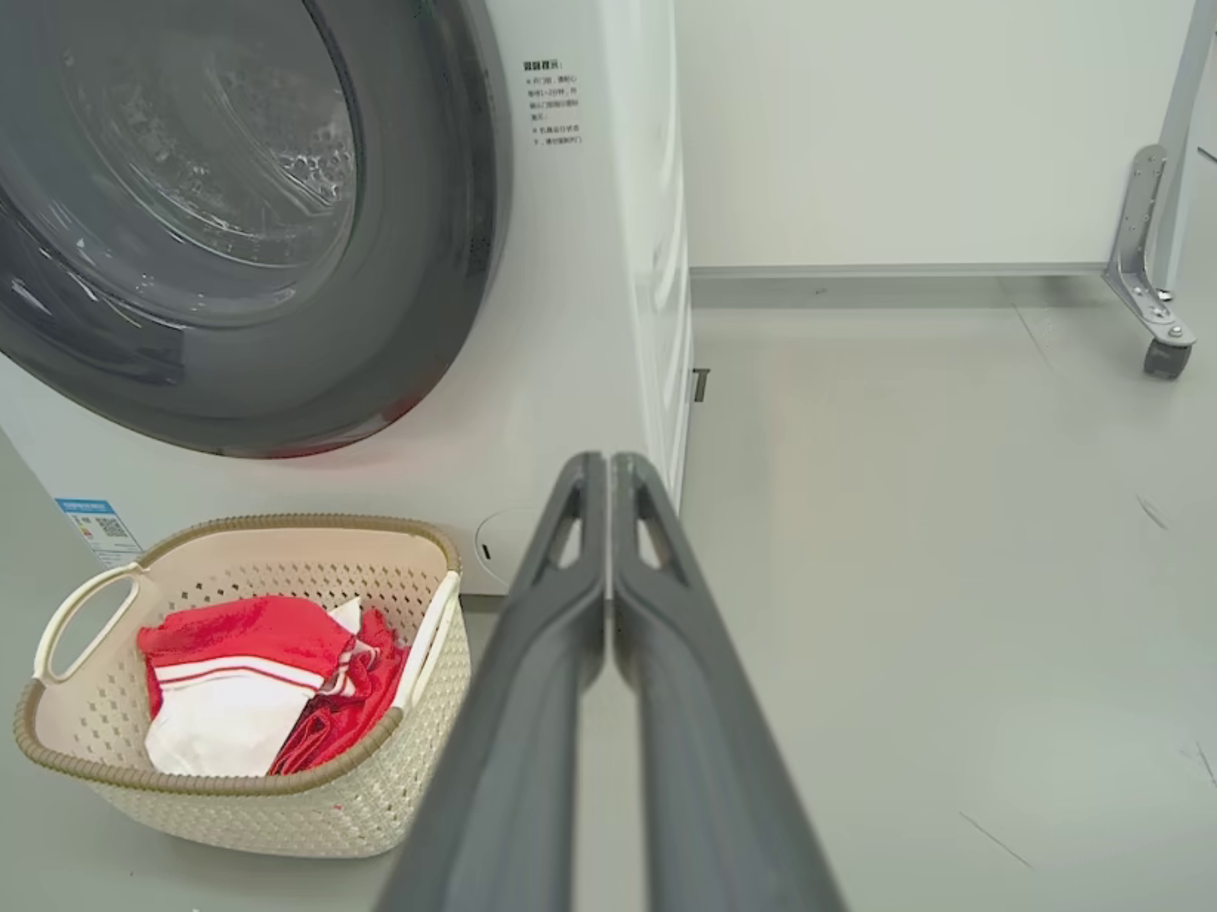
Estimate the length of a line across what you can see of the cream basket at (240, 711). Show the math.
True size ≈ 24.9 cm
Endpoints: (228, 848), (259, 518)
Apparent size = sqrt((259 - 228)^2 + (848 - 518)^2) = 331 px
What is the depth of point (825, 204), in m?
0.972
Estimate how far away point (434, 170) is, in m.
0.387
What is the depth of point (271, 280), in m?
0.527
